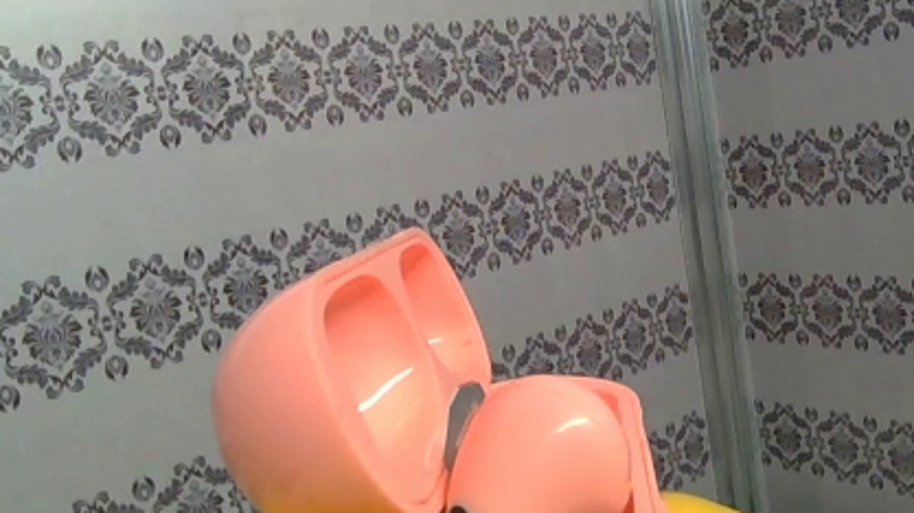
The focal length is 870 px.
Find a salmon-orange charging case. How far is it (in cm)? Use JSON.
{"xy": [340, 380], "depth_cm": 6.3}
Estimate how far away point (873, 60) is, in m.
0.714
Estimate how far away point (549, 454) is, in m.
0.068
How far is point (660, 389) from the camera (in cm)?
84.5
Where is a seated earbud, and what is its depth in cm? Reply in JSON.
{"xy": [540, 479], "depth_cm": 6.7}
